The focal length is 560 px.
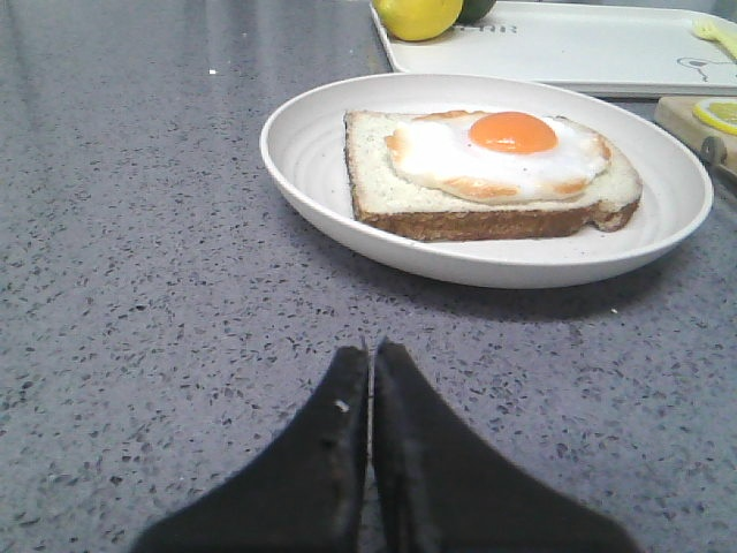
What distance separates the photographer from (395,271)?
227 mm

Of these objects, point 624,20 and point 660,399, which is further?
point 624,20

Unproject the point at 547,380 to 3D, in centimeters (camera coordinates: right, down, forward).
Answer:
(5.7, 4.1, 18.0)

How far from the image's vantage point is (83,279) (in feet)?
0.691

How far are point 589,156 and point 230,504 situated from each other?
0.248 m

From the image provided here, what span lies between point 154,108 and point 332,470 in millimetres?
328

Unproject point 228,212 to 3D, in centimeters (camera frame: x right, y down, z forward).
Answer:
(-6.4, -1.7, 25.6)

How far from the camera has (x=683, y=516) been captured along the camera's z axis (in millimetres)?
144

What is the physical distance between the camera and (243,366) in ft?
0.585

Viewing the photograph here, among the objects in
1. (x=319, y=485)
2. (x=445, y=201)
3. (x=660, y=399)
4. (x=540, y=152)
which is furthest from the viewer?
(x=540, y=152)

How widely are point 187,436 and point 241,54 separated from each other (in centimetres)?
37.1

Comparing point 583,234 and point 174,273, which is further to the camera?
point 583,234

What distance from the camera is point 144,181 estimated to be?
0.900 ft

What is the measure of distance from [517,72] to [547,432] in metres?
0.349

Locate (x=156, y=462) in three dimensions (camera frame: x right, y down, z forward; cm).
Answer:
(-5.6, 5.6, 15.0)

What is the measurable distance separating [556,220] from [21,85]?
0.350 metres

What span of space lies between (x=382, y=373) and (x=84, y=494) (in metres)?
0.090

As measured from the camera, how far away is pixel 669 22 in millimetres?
618

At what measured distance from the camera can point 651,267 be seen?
23.8 cm

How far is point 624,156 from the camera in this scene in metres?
0.279

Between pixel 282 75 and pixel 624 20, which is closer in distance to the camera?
pixel 282 75

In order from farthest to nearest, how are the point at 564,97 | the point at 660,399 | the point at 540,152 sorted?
the point at 564,97, the point at 540,152, the point at 660,399

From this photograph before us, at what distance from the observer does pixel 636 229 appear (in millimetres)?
251
